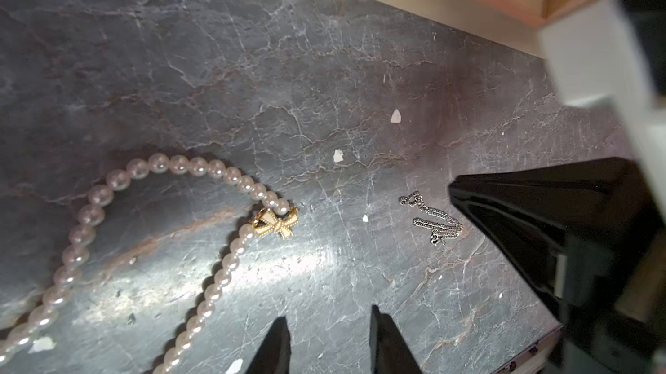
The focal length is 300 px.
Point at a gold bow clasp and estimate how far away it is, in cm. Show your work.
Position in the image: (268, 223)
Opposite edges: (252, 225), (298, 222)
Size in the image = sqrt((298 - 252)^2 + (225 - 222)^2) = 46 px
Physical size: about 2.3 cm
Distance from the camera = focal length * physical size / size in the image = 300 * 2.3 / 46 = 15.0 cm
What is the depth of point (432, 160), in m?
0.22
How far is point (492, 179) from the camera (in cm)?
16.6
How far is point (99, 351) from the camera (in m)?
0.12
